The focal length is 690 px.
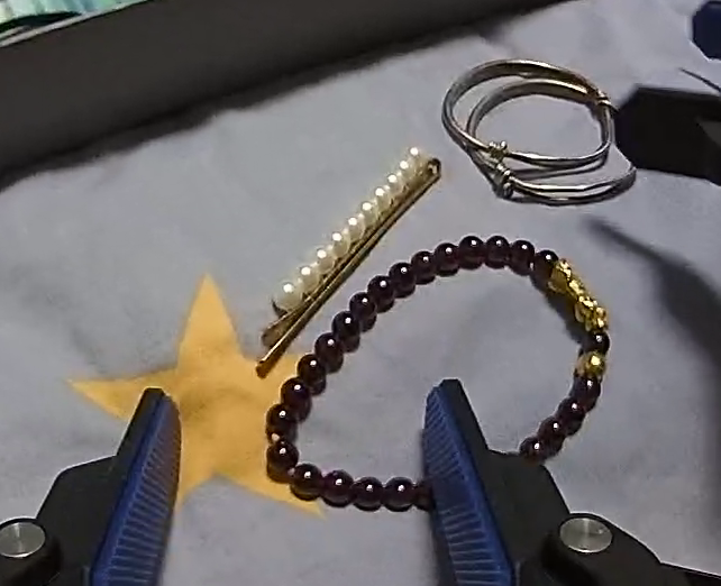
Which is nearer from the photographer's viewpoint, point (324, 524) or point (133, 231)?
point (324, 524)

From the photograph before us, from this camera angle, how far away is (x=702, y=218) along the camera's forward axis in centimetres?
16.0

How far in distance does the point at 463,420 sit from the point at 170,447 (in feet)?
0.159

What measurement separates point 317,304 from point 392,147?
1.96 inches

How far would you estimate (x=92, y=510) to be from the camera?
0.276 ft

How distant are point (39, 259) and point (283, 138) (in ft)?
0.212

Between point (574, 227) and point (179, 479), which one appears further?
point (574, 227)

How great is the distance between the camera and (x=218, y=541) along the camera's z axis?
0.111 metres

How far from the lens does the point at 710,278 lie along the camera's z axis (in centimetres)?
15.1

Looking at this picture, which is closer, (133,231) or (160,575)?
(160,575)

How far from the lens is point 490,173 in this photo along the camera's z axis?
0.164m

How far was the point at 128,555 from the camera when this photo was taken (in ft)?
0.273

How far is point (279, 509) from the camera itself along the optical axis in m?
0.117

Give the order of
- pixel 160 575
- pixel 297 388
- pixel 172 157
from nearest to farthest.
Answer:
pixel 160 575 < pixel 297 388 < pixel 172 157

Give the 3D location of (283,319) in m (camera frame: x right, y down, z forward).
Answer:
(-0.015, 0.005, 0.134)

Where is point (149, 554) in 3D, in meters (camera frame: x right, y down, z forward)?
(-0.031, 0.040, 0.095)

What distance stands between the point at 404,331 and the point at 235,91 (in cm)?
7.8

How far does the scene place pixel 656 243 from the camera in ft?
0.510

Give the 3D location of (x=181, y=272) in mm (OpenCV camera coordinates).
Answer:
(-36, -4, 137)

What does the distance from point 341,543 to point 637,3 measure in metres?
0.207

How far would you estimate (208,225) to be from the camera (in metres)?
0.144

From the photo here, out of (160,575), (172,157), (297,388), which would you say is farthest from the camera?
(172,157)
